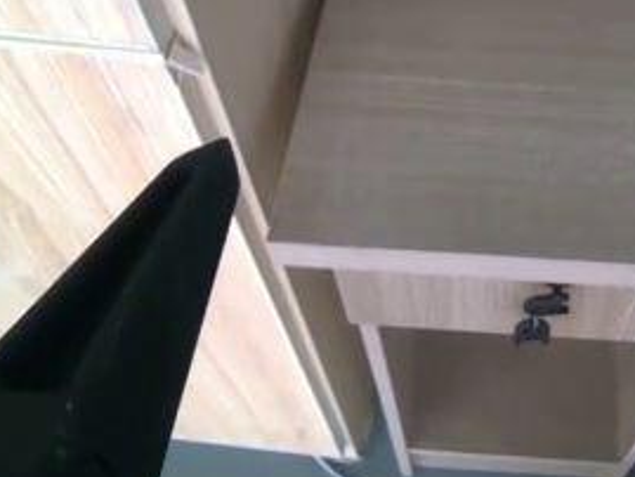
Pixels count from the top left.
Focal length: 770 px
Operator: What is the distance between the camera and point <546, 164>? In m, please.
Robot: About 0.452 metres.
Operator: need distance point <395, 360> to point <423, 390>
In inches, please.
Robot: About 9.1 inches.
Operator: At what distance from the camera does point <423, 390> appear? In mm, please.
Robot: About 982 millimetres.
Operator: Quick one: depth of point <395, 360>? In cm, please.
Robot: About 77.0 centimetres.
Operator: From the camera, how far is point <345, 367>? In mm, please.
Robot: About 846 millimetres.
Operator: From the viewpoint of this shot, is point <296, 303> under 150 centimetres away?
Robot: Yep.
